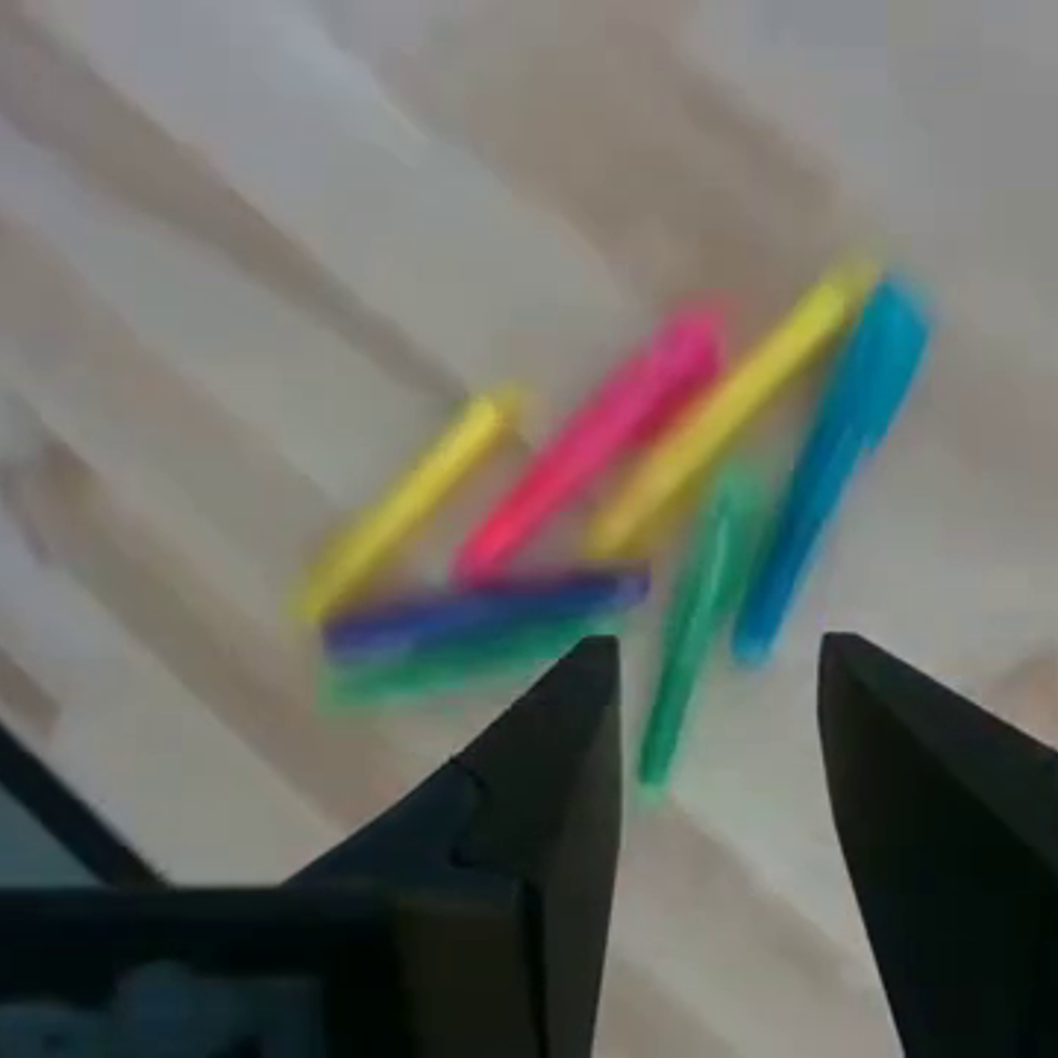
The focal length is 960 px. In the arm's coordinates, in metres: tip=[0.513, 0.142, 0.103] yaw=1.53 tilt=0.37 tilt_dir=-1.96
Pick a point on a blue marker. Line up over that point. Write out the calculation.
Blue marker: pixel (877, 368)
Going straight down, the gripper lands at: (867, 503)
Error right in the image ≈ 0.001 m
Error up in the image ≈ 0.028 m
Image right, in the arm's axes = (cos(yaw), sin(yaw)) = (cos(1.53), sin(1.53)) = (0.041, 0.999)
Image up, in the arm's axes = (-sin(yaw), cos(yaw)) = (-0.999, 0.041)
Move = error right · image right + error up · image up = 0.001 · (0.041, 0.999) + 0.028 · (-0.999, 0.041) = (-0.028, 0.002) m
New position = tip + move = (0.513, 0.142) + (-0.028, 0.002) = (0.485, 0.144) m
Distance to move = √((-0.028)² + 0.002²) = 0.028 m
Lined up already (within 0.02 m)? 0.028 ≥ 0.02, so no
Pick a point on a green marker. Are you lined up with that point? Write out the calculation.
Green marker: pixel (721, 553)
Going straight down, the gripper lands at: (867, 503)
Error right in the image ≈ -0.031 m
Error up in the image ≈ -0.012 m
Image right, in the arm's axes = (cos(yaw), sin(yaw)) = (cos(1.53), sin(1.53)) = (0.041, 0.999)
Image up, in the arm's axes = (-sin(yaw), cos(yaw)) = (-0.999, 0.041)
Move = error right · image right + error up · image up = -0.031 · (0.041, 0.999) + (-0.012) · (-0.999, 0.041) = (0.011, -0.031) m
New position = tip + move = (0.513, 0.142) + (0.011, -0.031) = (0.524, 0.111) m
Distance to move = √(0.011² + (-0.031)²) = 0.033 m
Lined up (within 0.02 m)? 0.033 ≥ 0.02, so no
